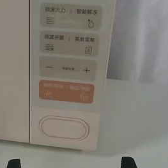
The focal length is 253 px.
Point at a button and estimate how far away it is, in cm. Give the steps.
Location: (65, 128)
Opposite edges: (40, 124), (88, 130)
Size in pixels = √((88 − 40)² + (130 − 124)²) = 48 px
Physical size ≈ 5.6 cm
Distance = focal length × physical size ÷ size in pixels = 253 × 5.6 ÷ 48 = 29.5 cm
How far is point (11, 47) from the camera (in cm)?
26.0
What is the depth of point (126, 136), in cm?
35.3
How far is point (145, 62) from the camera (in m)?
0.601
